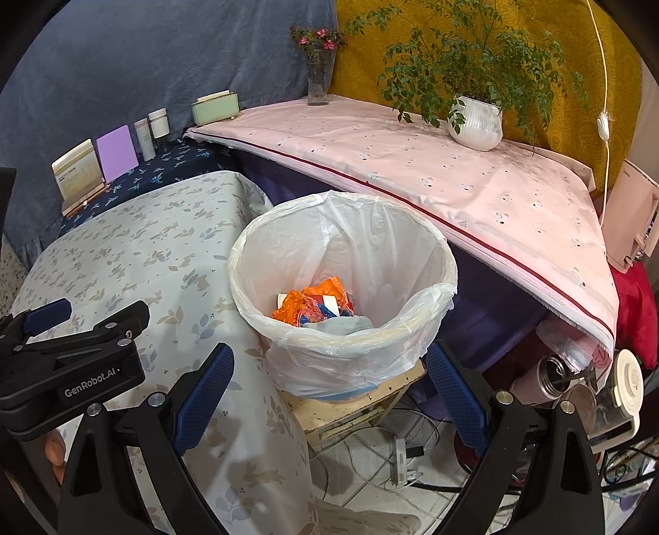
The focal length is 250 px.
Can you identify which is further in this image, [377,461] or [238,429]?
[377,461]

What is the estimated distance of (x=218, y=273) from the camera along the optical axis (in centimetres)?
25.8

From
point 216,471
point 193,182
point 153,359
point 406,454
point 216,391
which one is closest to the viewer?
point 216,391

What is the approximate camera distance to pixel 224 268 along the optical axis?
0.863 feet

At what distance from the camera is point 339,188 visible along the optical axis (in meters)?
0.399

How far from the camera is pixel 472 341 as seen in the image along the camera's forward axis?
54.2 cm

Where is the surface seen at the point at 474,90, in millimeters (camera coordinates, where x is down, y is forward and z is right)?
(-510, 474, 392)

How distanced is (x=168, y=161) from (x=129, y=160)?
0.231 metres

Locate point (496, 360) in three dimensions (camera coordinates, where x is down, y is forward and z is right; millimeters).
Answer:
(187, 463, 371)

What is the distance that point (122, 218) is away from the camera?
1.257 ft

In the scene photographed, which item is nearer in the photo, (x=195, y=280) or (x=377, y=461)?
(x=195, y=280)

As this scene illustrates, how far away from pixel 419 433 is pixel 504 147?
997 mm

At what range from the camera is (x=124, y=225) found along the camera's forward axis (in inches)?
14.20

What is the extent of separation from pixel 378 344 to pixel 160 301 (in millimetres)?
229

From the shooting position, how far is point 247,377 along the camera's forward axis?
7.27 inches

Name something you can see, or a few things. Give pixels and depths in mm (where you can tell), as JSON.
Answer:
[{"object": "trash bin", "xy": [341, 263], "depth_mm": 423}, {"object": "small wooden stool", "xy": [350, 407], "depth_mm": 389}, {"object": "flask", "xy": [547, 378]}]

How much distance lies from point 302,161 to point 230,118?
697mm

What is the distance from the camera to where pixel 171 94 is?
706 millimetres
